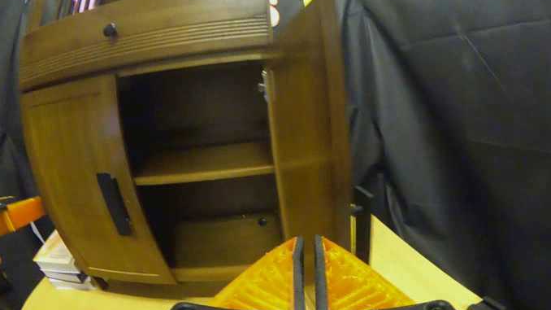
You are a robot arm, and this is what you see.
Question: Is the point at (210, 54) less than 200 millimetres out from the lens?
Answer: Nope

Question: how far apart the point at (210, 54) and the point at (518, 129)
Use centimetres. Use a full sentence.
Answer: The distance from the point at (210, 54) to the point at (518, 129) is 78.4 centimetres.

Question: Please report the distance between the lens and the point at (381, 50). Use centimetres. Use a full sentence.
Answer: The z-distance from the camera to the point at (381, 50) is 102.2 centimetres.

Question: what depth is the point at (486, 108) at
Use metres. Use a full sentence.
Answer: Seen from the camera, the point at (486, 108) lies at a depth of 0.567 metres.

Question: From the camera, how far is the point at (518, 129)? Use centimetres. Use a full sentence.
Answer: The range from the camera to the point at (518, 129) is 47.3 centimetres.

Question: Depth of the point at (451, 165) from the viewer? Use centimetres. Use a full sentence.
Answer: The range from the camera to the point at (451, 165) is 79.1 centimetres.

